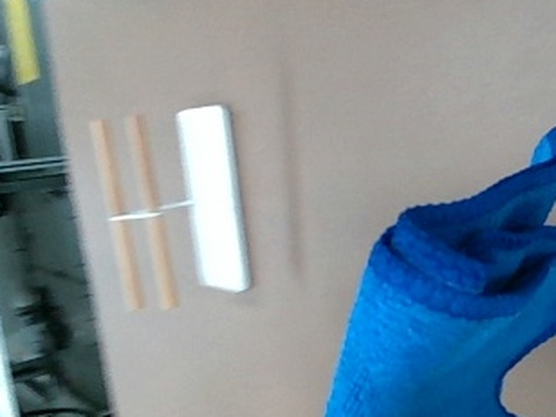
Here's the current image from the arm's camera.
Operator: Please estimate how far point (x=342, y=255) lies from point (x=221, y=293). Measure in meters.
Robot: 0.294 meters
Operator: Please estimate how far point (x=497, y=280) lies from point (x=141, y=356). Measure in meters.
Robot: 1.210 meters
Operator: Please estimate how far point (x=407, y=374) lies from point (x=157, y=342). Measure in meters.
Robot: 1.119 meters
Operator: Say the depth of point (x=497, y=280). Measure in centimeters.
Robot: 14.3 centimeters
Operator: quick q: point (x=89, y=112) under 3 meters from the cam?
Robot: Yes
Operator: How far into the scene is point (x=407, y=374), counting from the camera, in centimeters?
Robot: 13.9 centimeters
